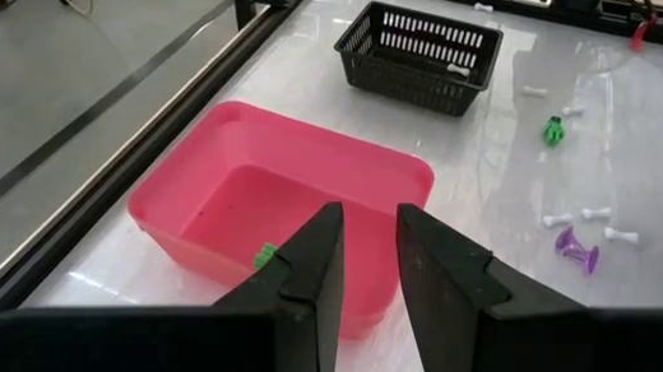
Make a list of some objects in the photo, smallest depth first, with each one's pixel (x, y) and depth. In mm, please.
green toy: [268, 250]; 307 mm
purple plastic toy: [566, 245]; 327 mm
white plastic peg: [612, 235]; 332 mm
white plastic peg: [550, 221]; 342 mm
white plastic peg: [599, 213]; 346 mm
pink plastic bin: [246, 177]; 369 mm
green toy: [553, 131]; 402 mm
black plastic basket: [439, 64]; 484 mm

